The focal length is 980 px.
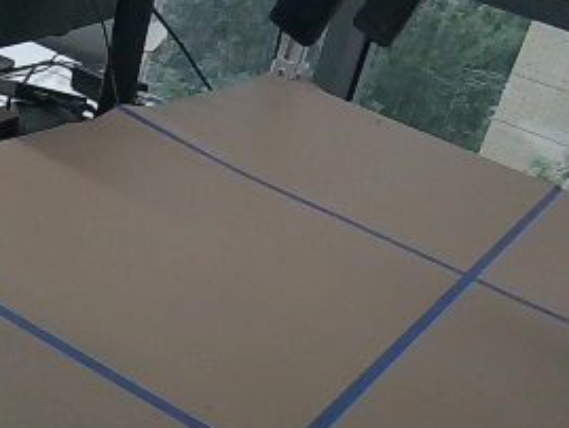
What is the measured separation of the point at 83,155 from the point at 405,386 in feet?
1.253

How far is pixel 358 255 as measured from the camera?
868mm

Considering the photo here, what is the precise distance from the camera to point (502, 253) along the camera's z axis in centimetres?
97.8

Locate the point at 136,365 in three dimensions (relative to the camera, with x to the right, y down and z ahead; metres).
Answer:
(-0.093, 0.095, 0.607)

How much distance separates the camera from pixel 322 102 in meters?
1.298

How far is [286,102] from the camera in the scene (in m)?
1.251

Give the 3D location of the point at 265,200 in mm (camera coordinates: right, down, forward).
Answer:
(-18, -13, 925)

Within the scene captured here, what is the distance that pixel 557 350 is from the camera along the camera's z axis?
80.9 centimetres

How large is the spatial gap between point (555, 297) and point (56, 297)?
1.562 feet

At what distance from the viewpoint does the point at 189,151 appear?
0.987m

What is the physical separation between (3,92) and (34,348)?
2.020 feet

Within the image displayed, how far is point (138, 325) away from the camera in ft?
2.134

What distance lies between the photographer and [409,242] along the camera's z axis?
3.048 feet

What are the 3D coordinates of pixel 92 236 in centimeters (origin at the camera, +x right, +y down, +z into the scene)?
(-14.9, 1.7, 75.1)

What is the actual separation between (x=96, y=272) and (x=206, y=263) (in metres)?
0.101

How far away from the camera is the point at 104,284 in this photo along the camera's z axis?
2.256 feet
